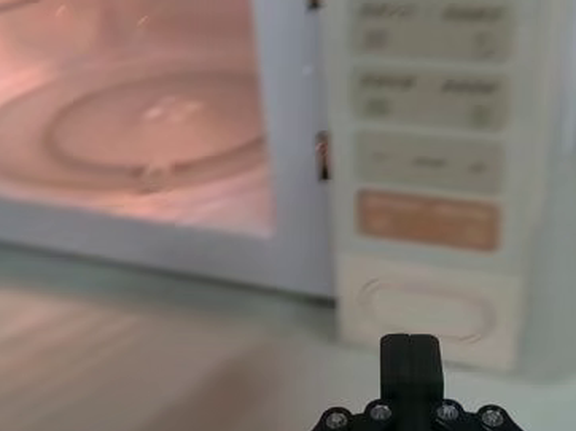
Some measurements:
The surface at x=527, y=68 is 0.156 m above the table.
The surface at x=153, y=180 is 0.048 m above the table.
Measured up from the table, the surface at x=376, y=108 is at 0.136 m.
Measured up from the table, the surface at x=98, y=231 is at 0.034 m.
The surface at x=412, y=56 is 0.157 m above the table.
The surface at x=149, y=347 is 0.000 m above the table.
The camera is 0.231 m above the table.
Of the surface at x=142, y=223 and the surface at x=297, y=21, the surface at x=142, y=223 is lower.
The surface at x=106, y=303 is 0.000 m above the table.
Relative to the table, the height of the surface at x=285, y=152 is 0.111 m.
